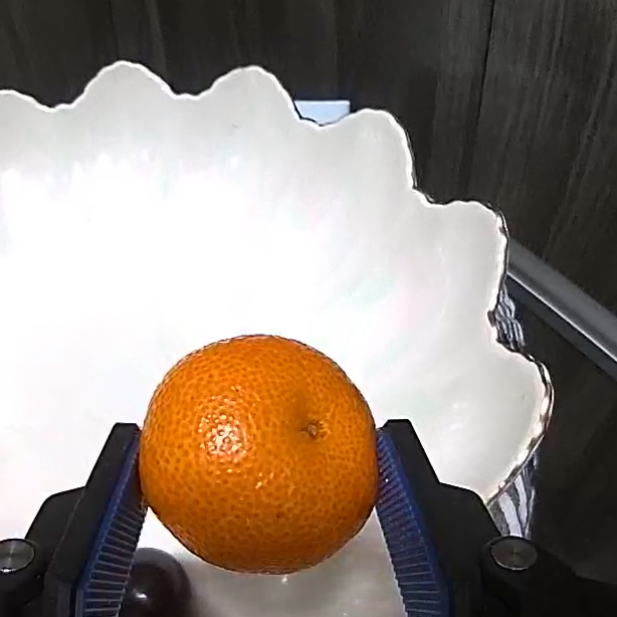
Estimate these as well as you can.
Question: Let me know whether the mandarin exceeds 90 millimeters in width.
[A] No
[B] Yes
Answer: [A]

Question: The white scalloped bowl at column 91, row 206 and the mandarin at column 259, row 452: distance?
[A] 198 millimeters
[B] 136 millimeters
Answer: [A]

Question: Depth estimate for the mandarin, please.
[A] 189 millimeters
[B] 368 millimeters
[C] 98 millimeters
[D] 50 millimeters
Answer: [C]

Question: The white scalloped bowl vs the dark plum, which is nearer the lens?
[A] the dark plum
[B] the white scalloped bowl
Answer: [A]

